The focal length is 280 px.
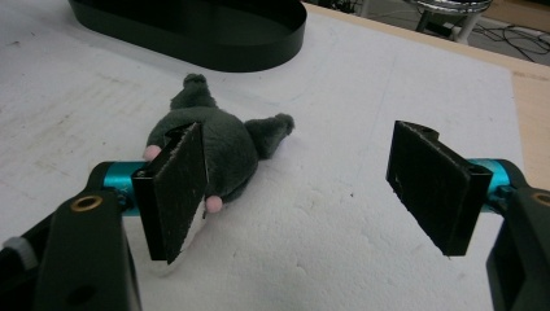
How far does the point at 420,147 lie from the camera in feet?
0.300

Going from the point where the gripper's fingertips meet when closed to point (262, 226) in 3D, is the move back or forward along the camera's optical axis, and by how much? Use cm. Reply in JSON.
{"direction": "forward", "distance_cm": 6.7}

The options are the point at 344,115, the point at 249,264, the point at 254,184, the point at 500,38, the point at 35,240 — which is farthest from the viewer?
the point at 500,38

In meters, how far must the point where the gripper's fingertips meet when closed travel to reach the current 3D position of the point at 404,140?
0.041

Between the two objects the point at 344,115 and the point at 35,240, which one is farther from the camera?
the point at 344,115

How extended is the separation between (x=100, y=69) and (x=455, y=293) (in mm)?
339

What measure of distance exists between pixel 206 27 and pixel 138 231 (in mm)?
260

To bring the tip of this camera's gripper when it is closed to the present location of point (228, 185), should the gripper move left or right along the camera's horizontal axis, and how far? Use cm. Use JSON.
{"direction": "left", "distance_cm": 3.5}

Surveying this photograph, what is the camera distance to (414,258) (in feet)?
0.563

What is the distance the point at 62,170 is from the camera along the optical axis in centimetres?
19.7

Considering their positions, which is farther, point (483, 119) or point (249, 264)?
point (483, 119)

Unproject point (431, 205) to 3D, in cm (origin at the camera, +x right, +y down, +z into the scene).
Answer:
(4.9, 1.6, 8.7)

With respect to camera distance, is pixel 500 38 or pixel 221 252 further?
pixel 500 38

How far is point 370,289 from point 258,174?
4.00 inches

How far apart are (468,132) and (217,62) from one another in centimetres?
24.1

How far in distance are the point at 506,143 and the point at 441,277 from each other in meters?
0.154

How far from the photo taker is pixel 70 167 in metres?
0.198

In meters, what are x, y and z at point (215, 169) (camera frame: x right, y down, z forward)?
(-0.032, 0.008, 0.154)

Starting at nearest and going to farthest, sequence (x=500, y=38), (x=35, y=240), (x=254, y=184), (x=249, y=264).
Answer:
(x=35, y=240) < (x=249, y=264) < (x=254, y=184) < (x=500, y=38)

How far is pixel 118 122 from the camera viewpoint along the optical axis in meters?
0.230

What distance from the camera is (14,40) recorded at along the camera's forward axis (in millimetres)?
297

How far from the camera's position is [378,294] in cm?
15.7

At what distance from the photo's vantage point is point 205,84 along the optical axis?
0.204 metres

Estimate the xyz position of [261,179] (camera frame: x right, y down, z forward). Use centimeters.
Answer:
(-0.9, 1.7, 20.2)

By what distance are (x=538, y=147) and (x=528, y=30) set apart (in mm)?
2338

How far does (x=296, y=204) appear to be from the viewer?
0.627ft

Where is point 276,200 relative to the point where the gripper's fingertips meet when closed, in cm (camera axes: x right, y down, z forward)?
(-0.7, 2.4, 8.0)
